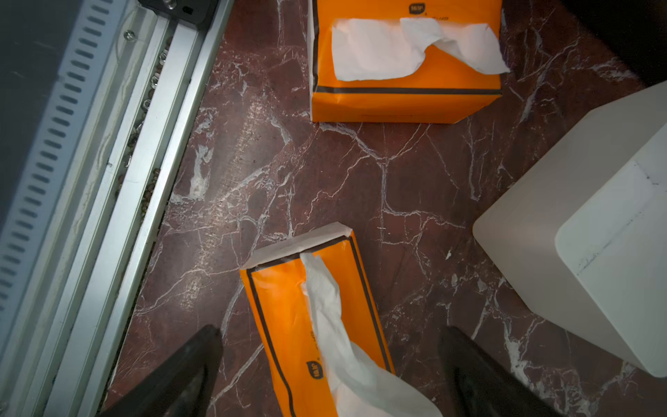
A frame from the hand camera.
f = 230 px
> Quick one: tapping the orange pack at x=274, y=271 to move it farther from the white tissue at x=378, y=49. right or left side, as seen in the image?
right
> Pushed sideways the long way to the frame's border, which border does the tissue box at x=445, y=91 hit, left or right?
left
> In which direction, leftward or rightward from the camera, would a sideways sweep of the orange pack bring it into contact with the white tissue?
rightward
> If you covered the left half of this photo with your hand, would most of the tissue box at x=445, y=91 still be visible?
yes
